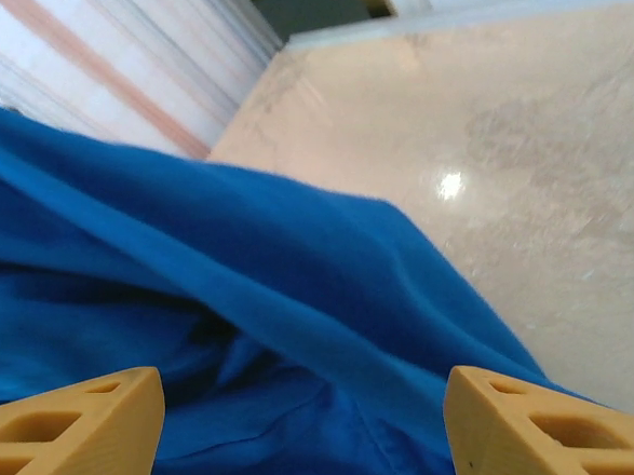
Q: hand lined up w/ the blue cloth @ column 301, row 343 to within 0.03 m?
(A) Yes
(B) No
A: A
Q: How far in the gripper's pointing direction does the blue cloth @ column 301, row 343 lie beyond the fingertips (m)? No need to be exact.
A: 0.03 m
